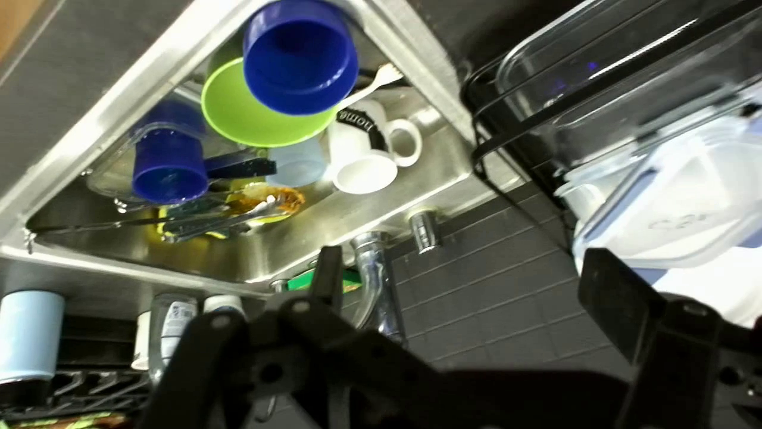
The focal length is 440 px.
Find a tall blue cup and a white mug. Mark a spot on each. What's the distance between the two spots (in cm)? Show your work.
Tall blue cup: at (300, 54), depth ≈ 37.9 cm
White mug: at (366, 159), depth ≈ 56.9 cm
Gap in the image plane ≈ 8.5 cm
Depth gap = 56.9 − 37.9 = 19.0 cm
Total distance = √(gap in the image plane² + depth gap²) = √(8.5² + 19.0²) = 20.8 cm
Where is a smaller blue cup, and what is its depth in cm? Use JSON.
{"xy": [170, 182], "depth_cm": 49.9}
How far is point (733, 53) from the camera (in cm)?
27.5
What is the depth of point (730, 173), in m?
0.34
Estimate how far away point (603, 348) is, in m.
0.56
